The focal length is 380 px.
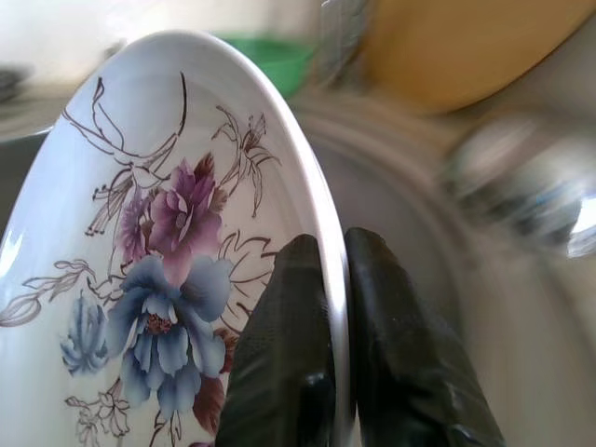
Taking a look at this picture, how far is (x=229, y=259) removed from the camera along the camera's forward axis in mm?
125

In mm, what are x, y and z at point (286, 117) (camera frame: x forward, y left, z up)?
(88, 3, 23)

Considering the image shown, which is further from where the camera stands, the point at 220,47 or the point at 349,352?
the point at 220,47

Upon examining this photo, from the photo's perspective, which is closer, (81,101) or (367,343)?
(367,343)

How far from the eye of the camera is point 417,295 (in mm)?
67

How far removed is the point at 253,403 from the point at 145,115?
0.442 ft

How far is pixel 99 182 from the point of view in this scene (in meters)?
0.175

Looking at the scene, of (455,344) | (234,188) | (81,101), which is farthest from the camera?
(81,101)

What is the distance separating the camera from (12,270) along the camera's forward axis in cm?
17.5

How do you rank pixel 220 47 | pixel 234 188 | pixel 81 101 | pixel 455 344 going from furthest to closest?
pixel 81 101 → pixel 234 188 → pixel 220 47 → pixel 455 344

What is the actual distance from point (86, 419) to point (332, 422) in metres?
0.136

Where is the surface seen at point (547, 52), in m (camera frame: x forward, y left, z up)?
(0.252, -0.167, 0.111)

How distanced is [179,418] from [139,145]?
0.360 ft

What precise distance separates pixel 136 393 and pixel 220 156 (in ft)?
0.313

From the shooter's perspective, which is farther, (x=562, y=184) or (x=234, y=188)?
(x=562, y=184)

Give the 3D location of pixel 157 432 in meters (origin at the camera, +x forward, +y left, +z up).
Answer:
(0.131, 0.049, -0.075)

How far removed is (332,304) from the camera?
2.69 inches

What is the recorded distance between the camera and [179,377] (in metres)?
0.130

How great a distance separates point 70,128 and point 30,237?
0.056 meters

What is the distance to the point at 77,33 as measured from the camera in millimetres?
383

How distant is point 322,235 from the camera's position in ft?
0.244

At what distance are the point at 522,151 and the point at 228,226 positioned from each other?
17.7 centimetres

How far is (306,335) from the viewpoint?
60 mm
